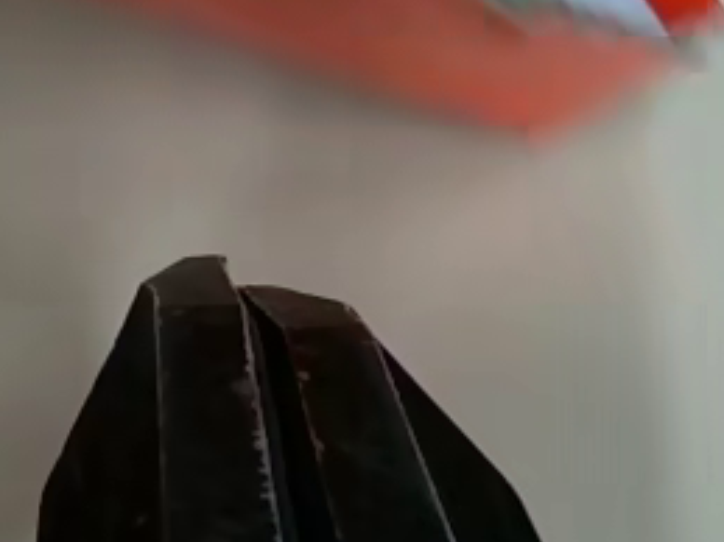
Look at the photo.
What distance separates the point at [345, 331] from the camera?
3.3 in

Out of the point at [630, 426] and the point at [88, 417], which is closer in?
the point at [88, 417]

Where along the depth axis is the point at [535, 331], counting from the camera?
5.6 in

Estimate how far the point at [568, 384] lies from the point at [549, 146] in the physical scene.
1.4 in

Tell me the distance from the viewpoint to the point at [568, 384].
5.6 in

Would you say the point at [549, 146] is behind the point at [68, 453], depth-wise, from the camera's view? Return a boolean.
true

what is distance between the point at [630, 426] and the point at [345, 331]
2.7 in

